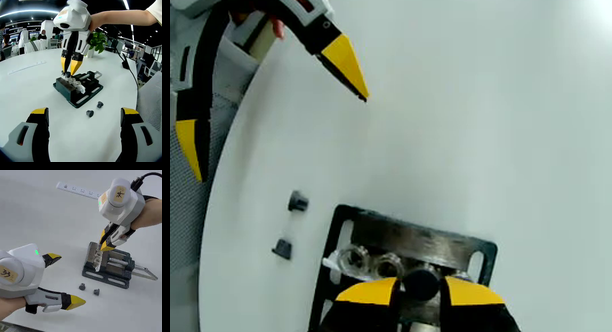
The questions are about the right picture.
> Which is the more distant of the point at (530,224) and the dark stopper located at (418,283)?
the point at (530,224)
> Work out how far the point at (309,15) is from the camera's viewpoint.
13.4 centimeters
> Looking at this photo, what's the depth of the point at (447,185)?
19.9 centimeters
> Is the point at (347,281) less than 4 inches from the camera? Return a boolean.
false
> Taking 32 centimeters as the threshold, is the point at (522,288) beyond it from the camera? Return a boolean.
false
